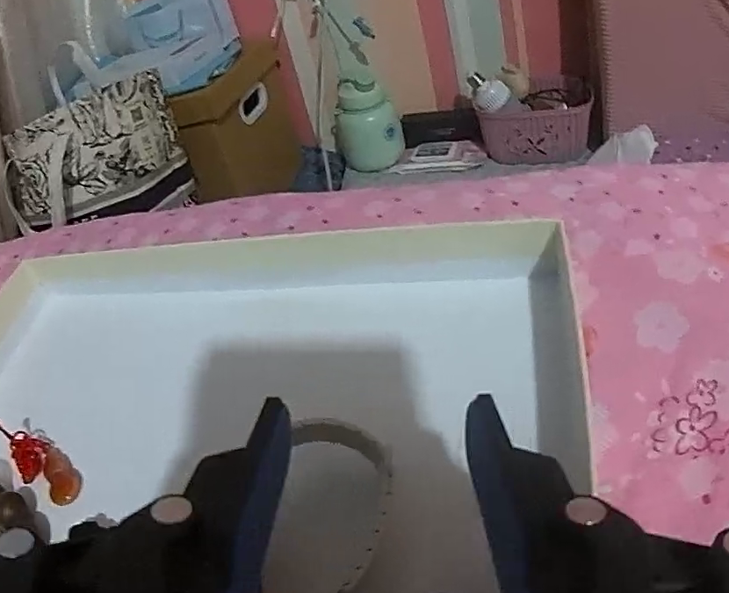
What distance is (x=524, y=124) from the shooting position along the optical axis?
2.663 ft

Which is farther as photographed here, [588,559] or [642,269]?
[642,269]

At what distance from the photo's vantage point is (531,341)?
0.726ft

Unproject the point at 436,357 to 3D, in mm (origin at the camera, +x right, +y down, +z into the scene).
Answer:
(31, 26, 228)

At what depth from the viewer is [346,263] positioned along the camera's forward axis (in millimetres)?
262

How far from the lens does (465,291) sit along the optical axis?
0.817 feet

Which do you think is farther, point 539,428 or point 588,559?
point 539,428

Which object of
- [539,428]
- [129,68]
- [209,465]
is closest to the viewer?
[209,465]

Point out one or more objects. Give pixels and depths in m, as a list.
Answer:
- white tray [567, 304]: 0.198 m
- cardboard box [234, 128]: 0.780 m
- green bottle [370, 124]: 0.897 m
- patterned bag [93, 146]: 0.594 m
- red-and-orange charm [45, 464]: 0.218 m
- beige-strap watch [348, 525]: 0.183 m

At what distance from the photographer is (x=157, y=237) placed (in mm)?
340

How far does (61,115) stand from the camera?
578 mm

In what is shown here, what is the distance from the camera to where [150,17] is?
79.4cm

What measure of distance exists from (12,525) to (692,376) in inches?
11.58

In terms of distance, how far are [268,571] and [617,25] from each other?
2.570 ft

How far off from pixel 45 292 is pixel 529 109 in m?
0.758

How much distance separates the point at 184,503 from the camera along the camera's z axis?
0.079m

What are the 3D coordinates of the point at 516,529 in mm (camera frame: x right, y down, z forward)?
(24, 37, 78)

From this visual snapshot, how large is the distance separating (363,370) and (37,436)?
17.9cm
